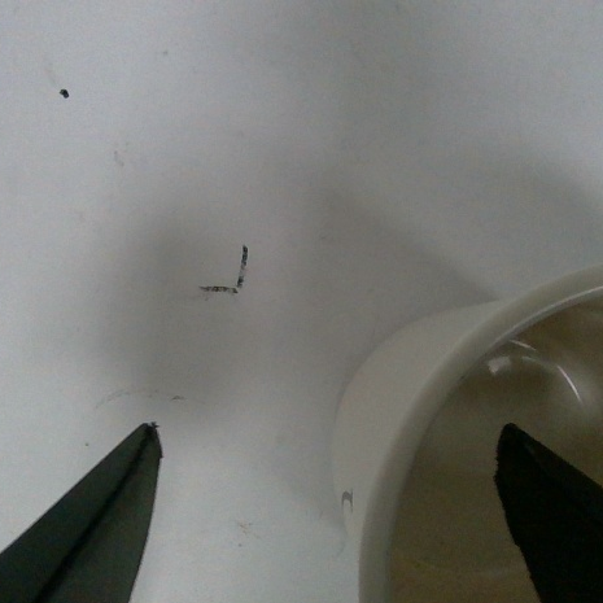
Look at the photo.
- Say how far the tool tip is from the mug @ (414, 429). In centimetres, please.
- 2.2cm
